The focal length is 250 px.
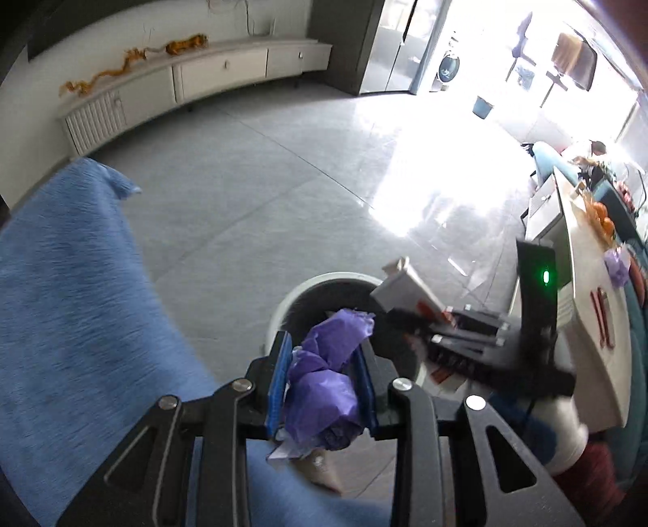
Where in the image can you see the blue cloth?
(73, 308)

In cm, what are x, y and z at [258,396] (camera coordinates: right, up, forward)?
(-2.0, -4.0, 7.3)

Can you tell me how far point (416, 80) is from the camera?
1.759 metres

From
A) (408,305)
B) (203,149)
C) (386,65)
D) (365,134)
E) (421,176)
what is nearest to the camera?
(408,305)

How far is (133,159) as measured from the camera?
0.838m

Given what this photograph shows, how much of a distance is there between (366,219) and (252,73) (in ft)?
3.907

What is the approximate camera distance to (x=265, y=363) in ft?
0.300

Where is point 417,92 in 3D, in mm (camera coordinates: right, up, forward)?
(979, 1819, 1874)

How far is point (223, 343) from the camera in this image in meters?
0.560

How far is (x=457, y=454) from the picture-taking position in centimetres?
5.3

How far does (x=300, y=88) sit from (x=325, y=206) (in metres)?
1.261

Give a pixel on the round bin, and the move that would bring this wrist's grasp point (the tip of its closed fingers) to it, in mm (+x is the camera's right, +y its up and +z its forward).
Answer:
(284, 308), offset (-51, -16, 222)

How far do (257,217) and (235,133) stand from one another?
23.12 inches

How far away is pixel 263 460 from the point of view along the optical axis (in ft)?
0.369

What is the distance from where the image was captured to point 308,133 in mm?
1097

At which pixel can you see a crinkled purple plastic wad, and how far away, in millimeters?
(324, 389), 84 millimeters

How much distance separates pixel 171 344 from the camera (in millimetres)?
137

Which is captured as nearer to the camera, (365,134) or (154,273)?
(154,273)

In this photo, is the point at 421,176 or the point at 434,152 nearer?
the point at 421,176

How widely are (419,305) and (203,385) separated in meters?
0.171
